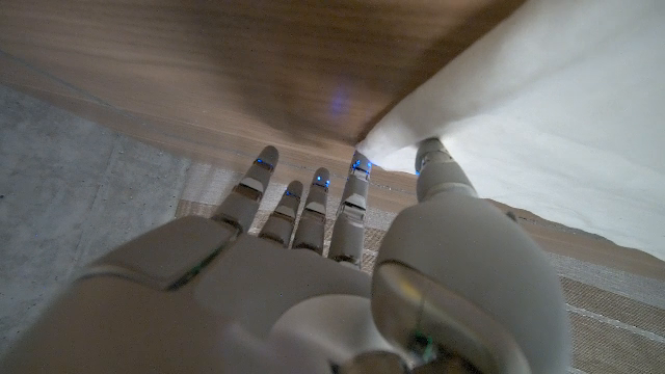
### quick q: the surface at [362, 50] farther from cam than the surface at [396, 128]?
No.

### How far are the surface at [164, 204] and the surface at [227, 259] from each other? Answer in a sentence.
Measured in 3D, the distance from the surface at [164, 204] to the surface at [227, 259] is 27.8 inches.

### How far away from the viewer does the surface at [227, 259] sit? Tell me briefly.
The surface at [227, 259] is at a depth of 2.6 inches.

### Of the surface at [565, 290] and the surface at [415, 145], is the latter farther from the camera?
No.

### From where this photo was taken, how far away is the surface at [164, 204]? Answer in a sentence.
As far as I can tell, the surface at [164, 204] is 24.6 inches from the camera.

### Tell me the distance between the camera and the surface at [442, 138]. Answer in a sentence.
The surface at [442, 138] appears at a camera distance of 4.3 inches.

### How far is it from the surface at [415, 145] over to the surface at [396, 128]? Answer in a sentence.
The distance of the surface at [415, 145] from the surface at [396, 128] is about 0.5 inches.

